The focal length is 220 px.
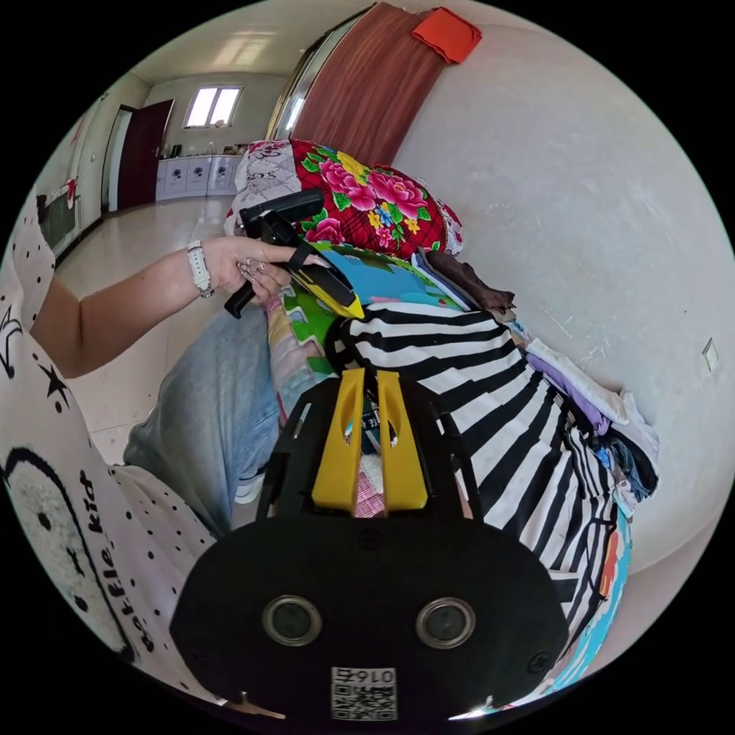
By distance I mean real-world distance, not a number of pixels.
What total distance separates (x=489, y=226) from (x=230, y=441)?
146.4cm

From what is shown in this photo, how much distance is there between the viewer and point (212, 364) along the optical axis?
14.00 inches

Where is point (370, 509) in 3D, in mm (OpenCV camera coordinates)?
(2, 162, 232)

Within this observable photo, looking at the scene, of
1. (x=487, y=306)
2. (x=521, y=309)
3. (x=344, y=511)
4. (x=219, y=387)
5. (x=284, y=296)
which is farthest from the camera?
(x=521, y=309)

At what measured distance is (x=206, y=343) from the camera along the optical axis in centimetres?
36.2

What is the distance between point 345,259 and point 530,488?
0.744 metres

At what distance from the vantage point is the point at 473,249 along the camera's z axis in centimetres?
105.1

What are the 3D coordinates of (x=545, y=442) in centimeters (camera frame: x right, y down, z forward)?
(42.3, 16.3, 40.2)

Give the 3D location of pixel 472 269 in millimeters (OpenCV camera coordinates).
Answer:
(534, -546, 979)

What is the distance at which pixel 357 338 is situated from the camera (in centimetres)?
38.0

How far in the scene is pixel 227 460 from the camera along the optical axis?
0.356 m

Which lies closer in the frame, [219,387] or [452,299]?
[219,387]

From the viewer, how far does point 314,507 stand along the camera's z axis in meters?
0.060

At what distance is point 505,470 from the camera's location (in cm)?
29.9

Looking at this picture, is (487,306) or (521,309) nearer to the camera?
(487,306)

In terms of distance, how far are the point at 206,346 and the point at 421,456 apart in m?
0.458

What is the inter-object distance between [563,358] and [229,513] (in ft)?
3.817

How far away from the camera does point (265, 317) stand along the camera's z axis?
0.448 meters

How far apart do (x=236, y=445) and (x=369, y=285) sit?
20.46 inches

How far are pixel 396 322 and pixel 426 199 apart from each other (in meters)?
0.905

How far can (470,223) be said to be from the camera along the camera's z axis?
3.319 feet

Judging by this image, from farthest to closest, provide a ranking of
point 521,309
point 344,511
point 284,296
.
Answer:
1. point 521,309
2. point 284,296
3. point 344,511

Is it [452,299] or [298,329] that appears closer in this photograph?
[298,329]
